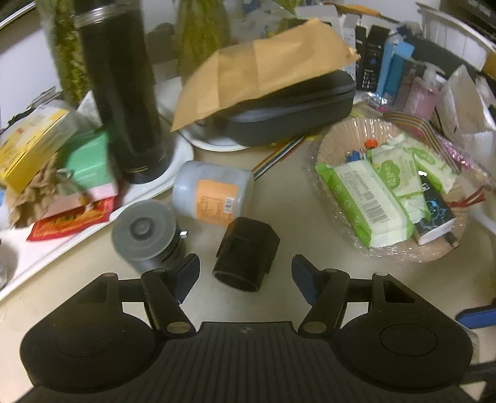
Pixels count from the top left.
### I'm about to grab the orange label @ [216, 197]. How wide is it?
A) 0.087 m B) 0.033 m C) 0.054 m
B

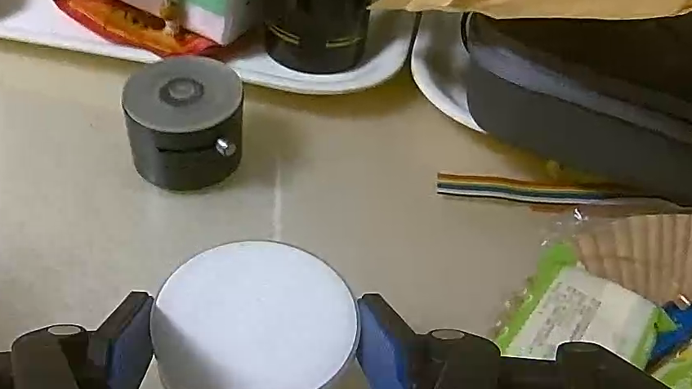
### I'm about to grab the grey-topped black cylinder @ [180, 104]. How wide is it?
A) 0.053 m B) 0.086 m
A

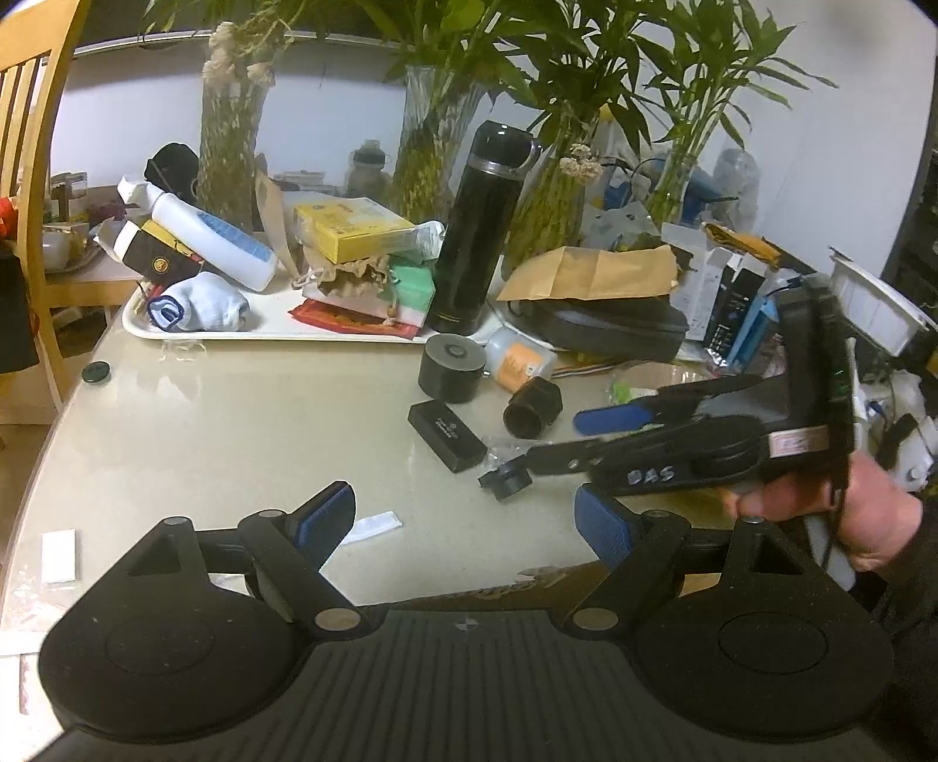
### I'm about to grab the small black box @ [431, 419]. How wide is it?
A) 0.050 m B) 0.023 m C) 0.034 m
C

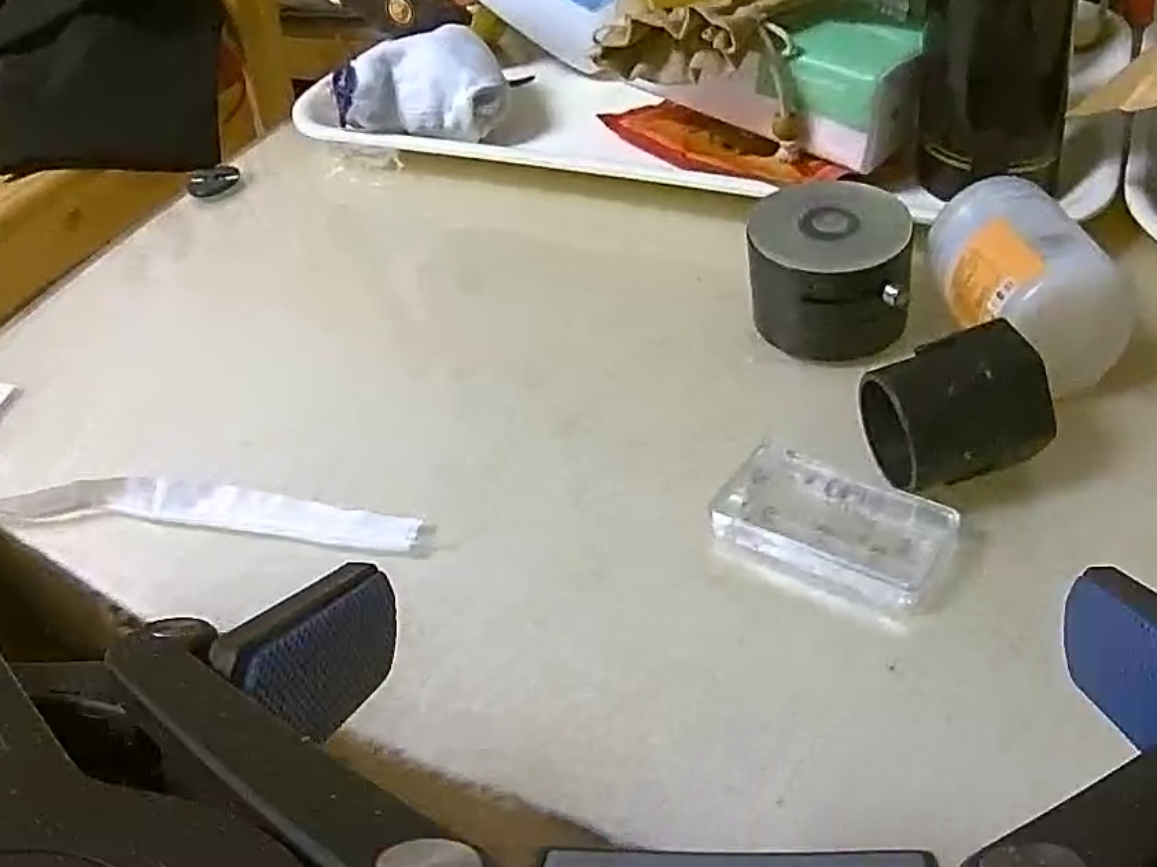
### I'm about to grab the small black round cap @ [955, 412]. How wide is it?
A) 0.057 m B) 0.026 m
A

